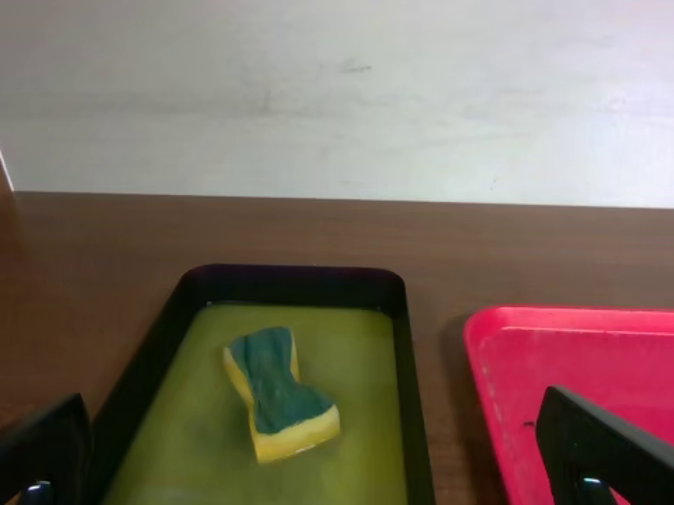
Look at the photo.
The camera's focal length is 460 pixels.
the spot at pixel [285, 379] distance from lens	30 cm.
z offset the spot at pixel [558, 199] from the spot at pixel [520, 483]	34 cm.
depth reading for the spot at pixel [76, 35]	55 cm.
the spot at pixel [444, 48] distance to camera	53 cm.
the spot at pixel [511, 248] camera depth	51 cm.
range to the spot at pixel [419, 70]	54 cm.
